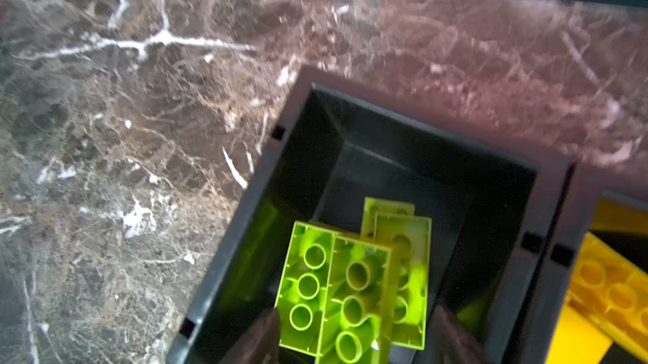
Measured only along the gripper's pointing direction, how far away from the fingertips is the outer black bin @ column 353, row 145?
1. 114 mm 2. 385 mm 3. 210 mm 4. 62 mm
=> 1
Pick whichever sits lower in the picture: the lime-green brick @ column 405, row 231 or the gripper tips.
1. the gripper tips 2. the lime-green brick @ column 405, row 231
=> 1
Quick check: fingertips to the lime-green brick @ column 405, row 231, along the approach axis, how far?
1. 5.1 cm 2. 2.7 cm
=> 1
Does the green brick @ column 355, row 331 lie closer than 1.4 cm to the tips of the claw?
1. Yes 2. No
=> 2
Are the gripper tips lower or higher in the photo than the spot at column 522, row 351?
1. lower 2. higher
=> 2
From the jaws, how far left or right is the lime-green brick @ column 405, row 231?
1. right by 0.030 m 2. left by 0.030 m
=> 1
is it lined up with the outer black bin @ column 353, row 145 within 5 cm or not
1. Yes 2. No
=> 1
